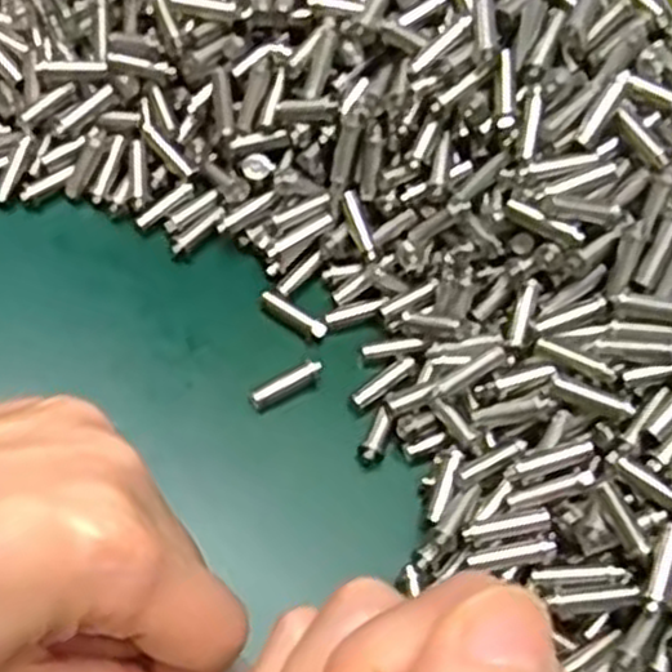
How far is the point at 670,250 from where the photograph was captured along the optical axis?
0.240 meters

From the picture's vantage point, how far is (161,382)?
0.264 m

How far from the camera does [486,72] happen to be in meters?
0.260

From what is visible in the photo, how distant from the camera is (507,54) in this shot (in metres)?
0.257

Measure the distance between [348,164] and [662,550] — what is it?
132 mm

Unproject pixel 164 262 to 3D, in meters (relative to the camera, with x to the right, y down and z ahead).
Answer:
(-0.051, -0.022, 0.283)

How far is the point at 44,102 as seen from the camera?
0.941ft

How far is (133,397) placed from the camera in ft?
0.863

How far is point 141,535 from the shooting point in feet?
0.554

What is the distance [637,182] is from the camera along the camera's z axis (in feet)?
0.815

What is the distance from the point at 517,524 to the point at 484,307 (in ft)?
0.203

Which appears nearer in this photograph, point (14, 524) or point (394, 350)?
point (14, 524)

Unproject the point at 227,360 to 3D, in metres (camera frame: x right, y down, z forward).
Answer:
(-0.030, 0.007, 0.265)

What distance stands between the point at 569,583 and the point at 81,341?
149 mm

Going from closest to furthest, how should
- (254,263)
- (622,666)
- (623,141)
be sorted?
1. (622,666)
2. (623,141)
3. (254,263)

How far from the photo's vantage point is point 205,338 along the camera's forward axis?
0.886ft

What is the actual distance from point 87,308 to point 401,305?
9.2cm

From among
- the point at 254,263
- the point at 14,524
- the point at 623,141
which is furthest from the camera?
the point at 254,263

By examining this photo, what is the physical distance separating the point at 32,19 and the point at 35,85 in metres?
0.026

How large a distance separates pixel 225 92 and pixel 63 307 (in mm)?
79

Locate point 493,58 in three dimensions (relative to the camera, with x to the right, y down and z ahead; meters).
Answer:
(0.042, -0.073, 0.258)

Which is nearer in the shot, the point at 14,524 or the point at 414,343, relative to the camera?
the point at 14,524

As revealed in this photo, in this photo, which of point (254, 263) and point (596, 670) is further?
point (254, 263)
